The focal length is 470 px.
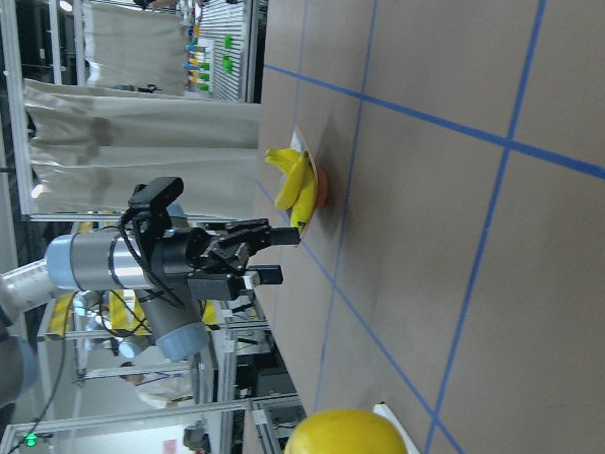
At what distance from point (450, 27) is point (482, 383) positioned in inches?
15.42

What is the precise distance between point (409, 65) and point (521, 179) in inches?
9.59

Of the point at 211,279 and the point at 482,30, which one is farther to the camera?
the point at 211,279

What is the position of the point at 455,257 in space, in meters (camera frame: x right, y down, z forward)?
(0.175, 0.035, 0.536)

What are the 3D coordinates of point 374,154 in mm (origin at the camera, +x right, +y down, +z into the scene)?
(107, -108, 700)

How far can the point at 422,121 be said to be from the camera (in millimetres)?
577

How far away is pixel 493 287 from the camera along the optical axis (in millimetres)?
480

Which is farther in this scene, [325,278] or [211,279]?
[325,278]

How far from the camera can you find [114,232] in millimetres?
608

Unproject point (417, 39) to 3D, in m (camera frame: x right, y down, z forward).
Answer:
(0.143, -0.234, 0.583)

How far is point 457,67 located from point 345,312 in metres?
0.46

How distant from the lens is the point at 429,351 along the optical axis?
0.59 meters

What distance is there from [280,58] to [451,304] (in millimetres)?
767

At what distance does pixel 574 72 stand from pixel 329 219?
0.54 meters

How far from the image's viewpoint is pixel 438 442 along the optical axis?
0.58 metres

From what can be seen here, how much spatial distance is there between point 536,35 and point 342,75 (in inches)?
16.35

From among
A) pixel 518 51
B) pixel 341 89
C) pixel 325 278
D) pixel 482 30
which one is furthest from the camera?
pixel 325 278

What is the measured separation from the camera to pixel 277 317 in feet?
4.01

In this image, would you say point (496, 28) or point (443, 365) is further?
point (443, 365)

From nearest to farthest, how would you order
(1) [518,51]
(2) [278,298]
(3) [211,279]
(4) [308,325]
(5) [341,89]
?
(1) [518,51]
(3) [211,279]
(5) [341,89]
(4) [308,325]
(2) [278,298]

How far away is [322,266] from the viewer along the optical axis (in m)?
0.91

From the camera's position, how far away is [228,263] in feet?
1.83

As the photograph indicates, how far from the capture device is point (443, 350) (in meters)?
0.56
